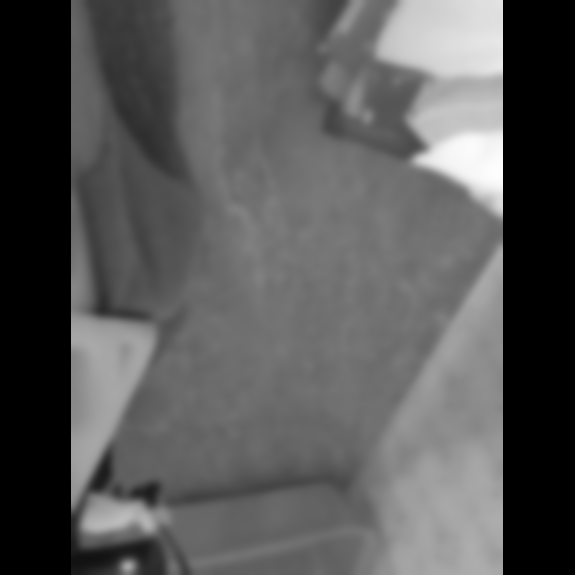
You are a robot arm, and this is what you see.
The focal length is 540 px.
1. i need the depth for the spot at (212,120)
40.3cm
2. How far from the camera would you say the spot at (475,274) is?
56.4cm
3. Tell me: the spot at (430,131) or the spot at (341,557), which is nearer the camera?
The spot at (430,131)
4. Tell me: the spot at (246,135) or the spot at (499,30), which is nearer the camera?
The spot at (499,30)
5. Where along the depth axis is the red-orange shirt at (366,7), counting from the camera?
31.3cm
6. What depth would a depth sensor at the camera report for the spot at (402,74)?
30.6cm
